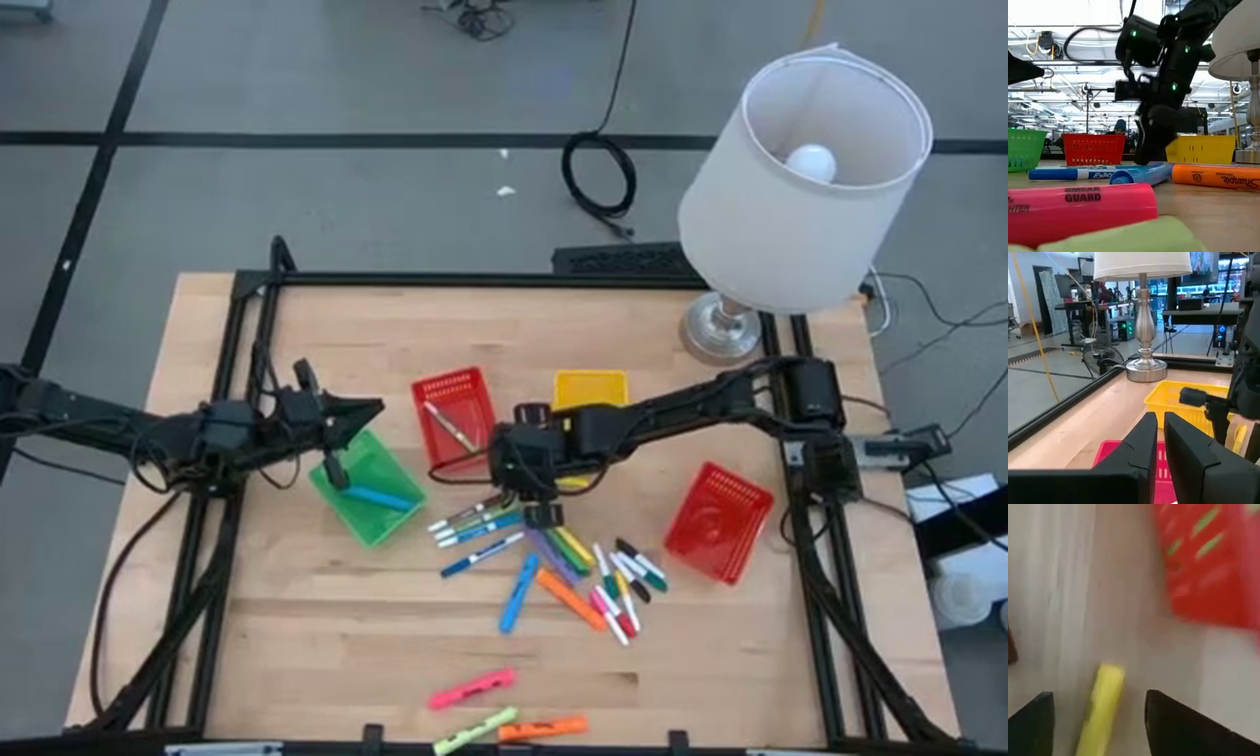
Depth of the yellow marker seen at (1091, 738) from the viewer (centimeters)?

From the viewpoint of this photo, the yellow marker seen at (1091, 738) is 10.3 cm away.

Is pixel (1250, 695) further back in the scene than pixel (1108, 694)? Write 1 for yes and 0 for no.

1

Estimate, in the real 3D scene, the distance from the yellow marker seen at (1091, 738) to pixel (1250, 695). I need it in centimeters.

Going straight from the yellow marker seen at (1091, 738) to pixel (1250, 695) covers 6.3 cm.

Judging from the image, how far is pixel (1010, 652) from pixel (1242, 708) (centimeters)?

Pixel (1010, 652) and pixel (1242, 708) sit about 8.8 cm from each other.

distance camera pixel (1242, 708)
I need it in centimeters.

Pixel (1242, 708) is at a depth of 12.8 cm.

